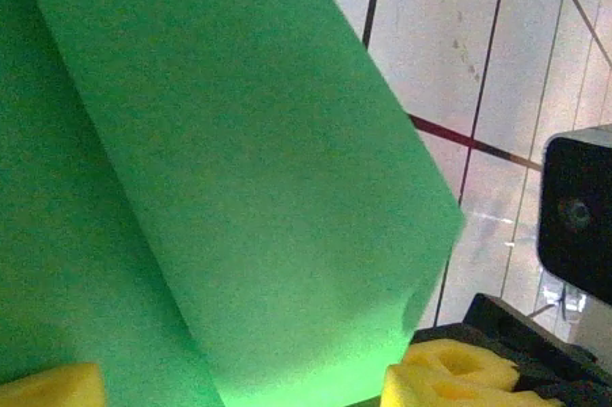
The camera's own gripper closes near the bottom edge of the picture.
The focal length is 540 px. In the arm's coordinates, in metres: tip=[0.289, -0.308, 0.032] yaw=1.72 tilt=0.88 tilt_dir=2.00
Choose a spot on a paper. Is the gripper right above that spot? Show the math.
Paper: at (140, 136)
Going straight down, the gripper lands at: (158, 347)
Error right in the picture ≈ -0.008 m
Error up in the picture ≈ 0.044 m
Picture right, in the arm's axes = (cos(yaw), sin(yaw)) = (cos(1.72), sin(1.72)) = (-0.149, 0.989)
Picture up, in the arm's axes = (-sin(yaw), cos(yaw)) = (-0.989, -0.149)
Move = error right × picture right + error up × picture up = -0.008 × (-0.149, 0.989) + 0.044 × (-0.989, -0.149) = (-0.042, -0.014) m
Target = tip + move = (0.289, -0.308) + (-0.042, -0.014) = (0.247, -0.322) m
Length of the move = √((-0.042)² + (-0.014)²) = 0.044 m
Lined up (within 0.02 m)? 0.044 ≥ 0.02, so no
